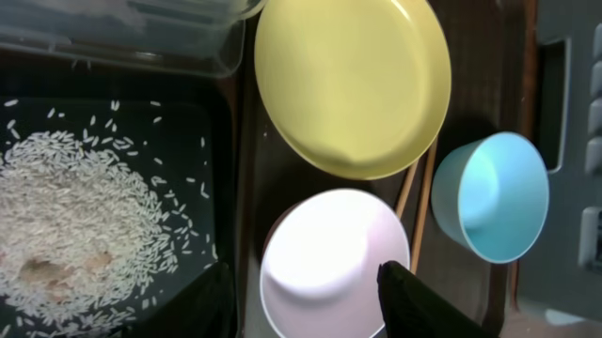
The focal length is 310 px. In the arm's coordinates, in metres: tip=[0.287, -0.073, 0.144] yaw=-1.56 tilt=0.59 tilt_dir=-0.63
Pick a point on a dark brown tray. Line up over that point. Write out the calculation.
Dark brown tray: pixel (280, 179)
Where the gripper would land: (230, 213)
Error right in the picture ~ 0.040 m
Error up in the picture ~ 0.026 m
Picture right, in the arm's axes = (cos(yaw), sin(yaw)) = (cos(-1.56), sin(-1.56)) = (0.011, -1.000)
Picture up, in the arm's axes = (-sin(yaw), cos(yaw)) = (1.000, 0.011)
Move = error right * picture right + error up * picture up = 0.040 * (0.011, -1.000) + 0.026 * (1.000, 0.011) = (0.026, -0.040) m
Target = tip + move = (0.287, -0.073) + (0.026, -0.040) = (0.313, -0.113) m
Length of the move = sqrt(0.026**2 + (-0.040)**2) = 0.048 m
Lined up before the move (within 0.02 m)? 0.048 >= 0.02, so no
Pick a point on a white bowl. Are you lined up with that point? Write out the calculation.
White bowl: pixel (340, 236)
Where the gripper would land: (230, 213)
Error right in the picture ~ 0.094 m
Error up in the picture ~ -0.023 m
Picture right, in the arm's axes = (cos(yaw), sin(yaw)) = (cos(-1.56), sin(-1.56)) = (0.011, -1.000)
Picture up, in the arm's axes = (-sin(yaw), cos(yaw)) = (1.000, 0.011)
Move = error right * picture right + error up * picture up = 0.094 * (0.011, -1.000) + (-0.023) * (1.000, 0.011) = (-0.022, -0.094) m
Target = tip + move = (0.287, -0.073) + (-0.022, -0.094) = (0.265, -0.167) m
Length of the move = sqrt((-0.022)**2 + (-0.094)**2) = 0.097 m
Lined up (within 0.02 m)? 0.097 >= 0.02, so no
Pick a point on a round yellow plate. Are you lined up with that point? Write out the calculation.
Round yellow plate: pixel (354, 73)
Where the gripper would land: (230, 213)
Error right in the picture ~ 0.106 m
Error up in the picture ~ 0.120 m
Picture right, in the arm's axes = (cos(yaw), sin(yaw)) = (cos(-1.56), sin(-1.56)) = (0.011, -1.000)
Picture up, in the arm's axes = (-sin(yaw), cos(yaw)) = (1.000, 0.011)
Move = error right * picture right + error up * picture up = 0.106 * (0.011, -1.000) + 0.120 * (1.000, 0.011) = (0.121, -0.105) m
Target = tip + move = (0.287, -0.073) + (0.121, -0.105) = (0.408, -0.178) m
Length of the move = sqrt(0.121**2 + (-0.105)**2) = 0.160 m
Lined up (within 0.02 m)? 0.160 >= 0.02, so no
